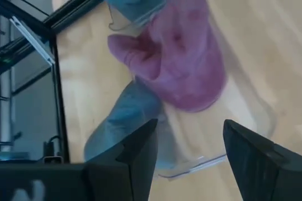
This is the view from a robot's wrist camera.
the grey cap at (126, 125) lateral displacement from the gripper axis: 10 centimetres to the left
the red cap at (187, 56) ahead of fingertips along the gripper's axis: 17 centimetres
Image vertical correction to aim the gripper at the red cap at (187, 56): Up
